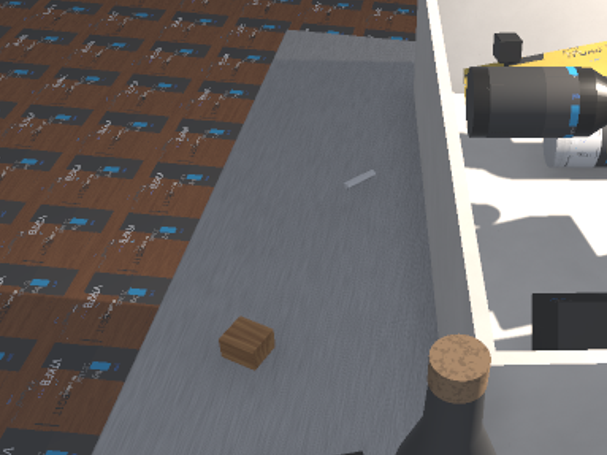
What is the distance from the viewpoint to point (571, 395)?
0.466 m

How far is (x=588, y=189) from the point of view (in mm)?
846

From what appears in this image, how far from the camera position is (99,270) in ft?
7.101

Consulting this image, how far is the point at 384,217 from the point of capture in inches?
32.66

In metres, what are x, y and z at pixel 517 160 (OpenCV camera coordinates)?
(0.240, -0.076, 0.892)

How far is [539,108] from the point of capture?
0.721 m

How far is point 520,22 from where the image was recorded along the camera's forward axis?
942mm

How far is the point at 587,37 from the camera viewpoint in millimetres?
947

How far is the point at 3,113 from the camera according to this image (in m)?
2.756

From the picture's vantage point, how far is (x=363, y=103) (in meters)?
1.000
